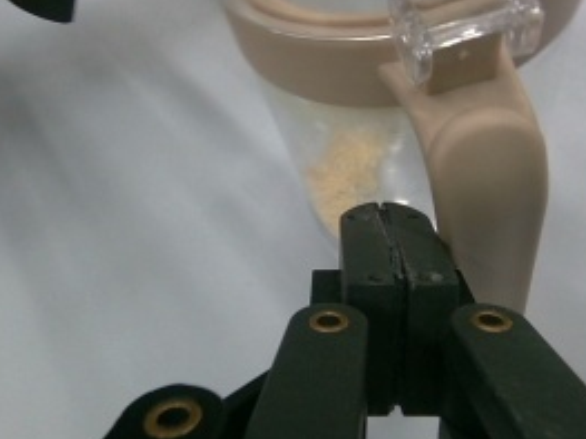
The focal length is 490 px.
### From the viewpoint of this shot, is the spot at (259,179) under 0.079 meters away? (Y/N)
N

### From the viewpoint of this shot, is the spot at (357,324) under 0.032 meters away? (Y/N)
N

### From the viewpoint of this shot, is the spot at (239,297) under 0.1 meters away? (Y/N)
N

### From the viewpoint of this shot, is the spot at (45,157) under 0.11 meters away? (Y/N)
N

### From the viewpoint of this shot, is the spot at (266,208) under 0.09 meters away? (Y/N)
N

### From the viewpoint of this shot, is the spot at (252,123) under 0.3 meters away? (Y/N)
Y

